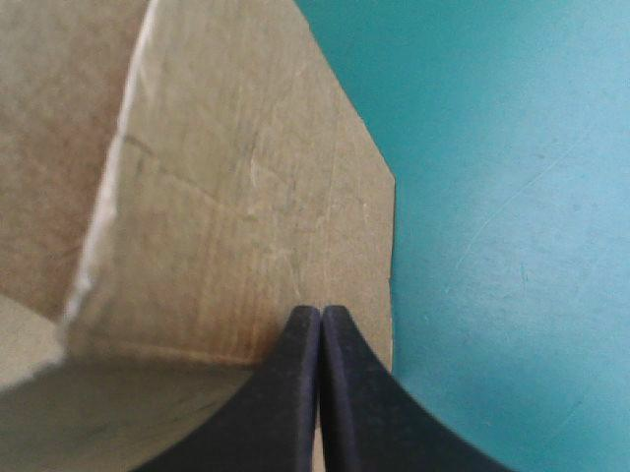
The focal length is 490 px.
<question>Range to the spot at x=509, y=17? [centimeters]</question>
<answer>about 25.2cm</answer>
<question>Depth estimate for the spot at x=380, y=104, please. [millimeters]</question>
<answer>about 269mm</answer>
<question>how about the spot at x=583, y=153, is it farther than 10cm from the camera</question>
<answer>yes</answer>
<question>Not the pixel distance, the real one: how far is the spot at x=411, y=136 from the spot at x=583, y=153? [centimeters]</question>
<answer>about 8.0cm</answer>
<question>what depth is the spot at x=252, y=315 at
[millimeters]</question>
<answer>about 115mm</answer>
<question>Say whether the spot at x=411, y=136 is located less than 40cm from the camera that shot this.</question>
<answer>yes</answer>
